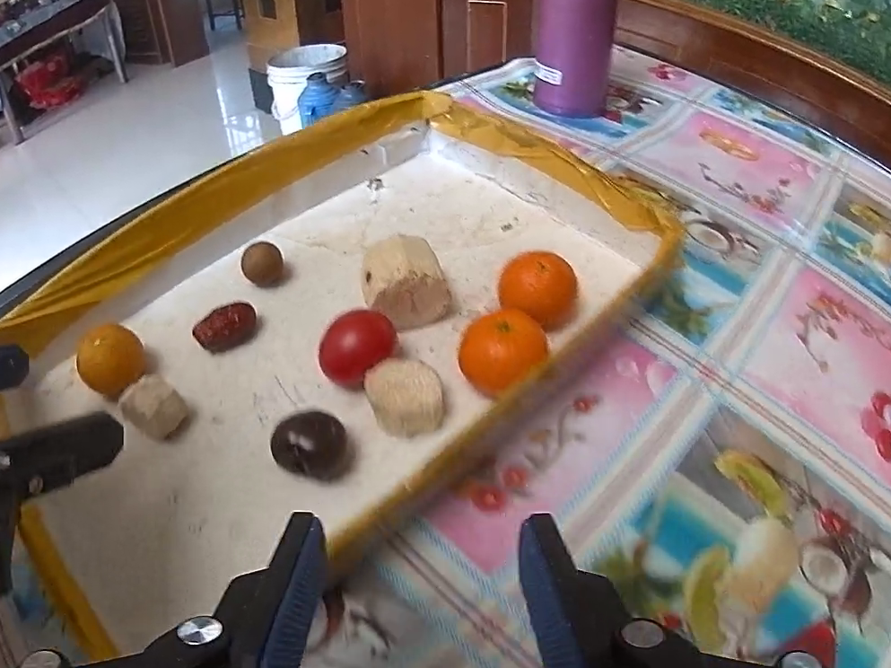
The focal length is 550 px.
Q: Sliding the smaller brown round fruit seen at <263, 264> straight sideways in the image until it meets the purple bottle seen at <562, 70>, which direction would it travel: left or right?
A: right
Q: For a time-of-flight sensor at the lens, would the purple bottle seen at <562, 70> or the smaller brown round fruit seen at <263, 264> return its echo later? Answer the purple bottle seen at <562, 70> or the smaller brown round fruit seen at <263, 264>.
A: the purple bottle
Q: A hand sweeping in sideways from the right side of the frame would come level with which one first, the purple bottle seen at <562, 70> or the red fruit seen at <357, 338>?
A: the purple bottle
Q: In a camera frame with z pointing forward, is the z-offset from the red fruit seen at <357, 338> to the purple bottle seen at <562, 70> negative or positive?
A: positive
Q: Which of the red fruit seen at <357, 338> or the purple bottle seen at <562, 70> would a wiper moving downward from the image's top border reach sooner?
A: the purple bottle
